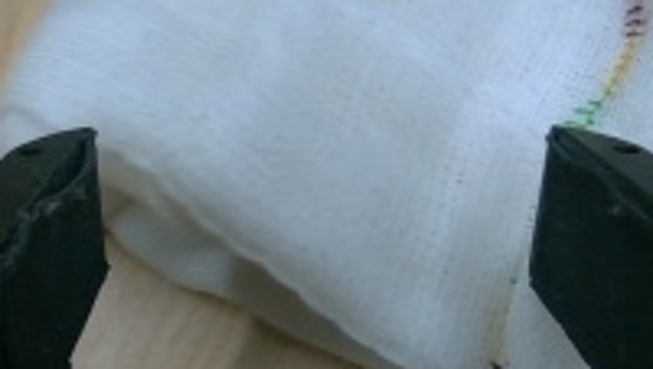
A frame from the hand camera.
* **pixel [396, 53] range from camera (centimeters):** 12.3
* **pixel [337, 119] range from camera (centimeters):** 11.6
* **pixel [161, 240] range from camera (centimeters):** 12.8
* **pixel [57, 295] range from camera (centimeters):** 8.1
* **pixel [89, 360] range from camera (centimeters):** 12.9
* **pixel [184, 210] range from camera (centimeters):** 10.8
